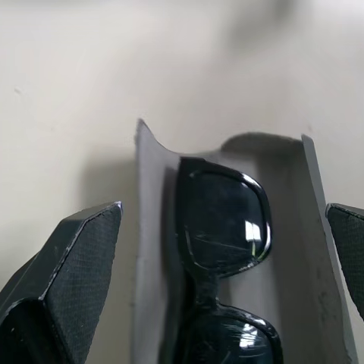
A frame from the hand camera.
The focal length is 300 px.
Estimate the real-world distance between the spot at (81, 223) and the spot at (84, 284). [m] ~0.015 m
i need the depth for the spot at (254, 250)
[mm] Maybe 126 mm.
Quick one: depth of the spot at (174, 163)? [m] Somewhere near 0.144 m.
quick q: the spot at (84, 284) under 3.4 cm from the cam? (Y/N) N.
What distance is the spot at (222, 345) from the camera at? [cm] It's 10.7 cm away.
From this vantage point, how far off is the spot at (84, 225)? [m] It's about 0.076 m away.
